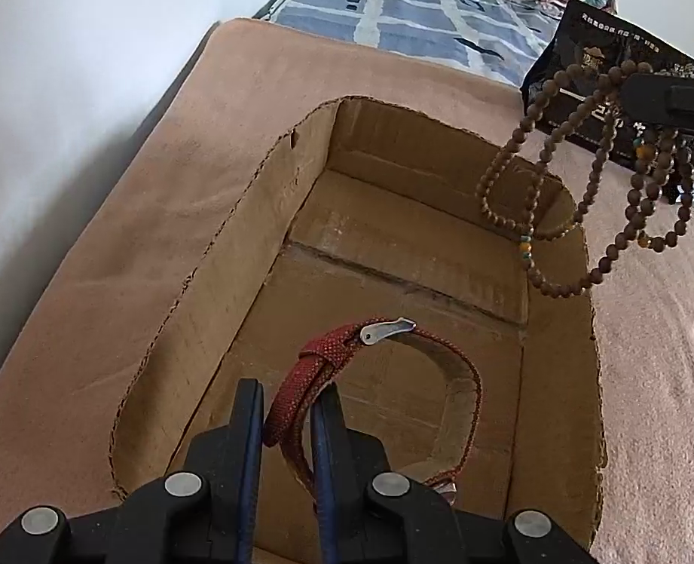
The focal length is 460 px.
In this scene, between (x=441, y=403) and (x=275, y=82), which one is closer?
(x=441, y=403)

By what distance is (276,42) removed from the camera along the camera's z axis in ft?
1.44

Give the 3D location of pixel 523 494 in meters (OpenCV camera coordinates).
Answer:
(0.085, 0.097, 0.190)

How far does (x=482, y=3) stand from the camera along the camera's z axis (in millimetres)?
829

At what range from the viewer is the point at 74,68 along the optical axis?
0.739ft

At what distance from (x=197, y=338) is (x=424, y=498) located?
5.20 inches

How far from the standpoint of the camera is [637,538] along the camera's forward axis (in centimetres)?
19.8

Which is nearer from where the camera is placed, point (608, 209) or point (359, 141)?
point (359, 141)

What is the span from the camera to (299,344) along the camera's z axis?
231 mm

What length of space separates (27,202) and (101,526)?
22.3 centimetres

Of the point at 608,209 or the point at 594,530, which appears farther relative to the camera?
the point at 608,209

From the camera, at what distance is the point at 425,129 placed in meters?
0.28

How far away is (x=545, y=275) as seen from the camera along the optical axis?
0.884ft

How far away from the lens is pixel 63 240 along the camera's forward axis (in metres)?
0.26

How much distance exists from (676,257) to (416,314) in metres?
0.31

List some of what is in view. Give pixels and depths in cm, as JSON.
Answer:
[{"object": "red woven watch strap", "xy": [380, 390], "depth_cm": 22.3}, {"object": "open cardboard box", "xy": [222, 284], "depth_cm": 19.9}]

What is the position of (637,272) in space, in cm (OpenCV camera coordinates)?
(24.7, -0.7, 33.7)

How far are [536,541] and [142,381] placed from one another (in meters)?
0.13
